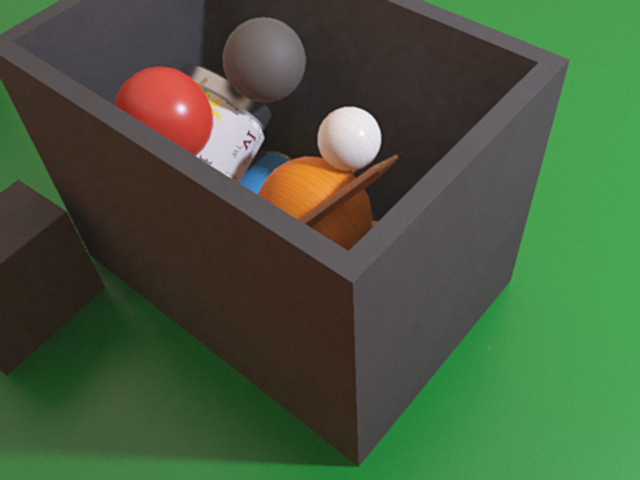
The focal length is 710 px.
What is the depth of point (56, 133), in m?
0.465
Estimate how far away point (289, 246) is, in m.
0.338
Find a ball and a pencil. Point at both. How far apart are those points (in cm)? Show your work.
Ball: pixel (349, 139), depth ≈ 44.4 cm
Pencil: pixel (349, 191), depth ≈ 44.2 cm
Gap across the image ≈ 3.3 cm
Depth gap = 44.4 - 44.2 = 0.2 cm
Total distance = sqrt(gap across the image^2 + depth gap^2) = sqrt(3.3^2 + 0.2^2) = 3.3 cm
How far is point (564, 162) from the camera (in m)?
0.659
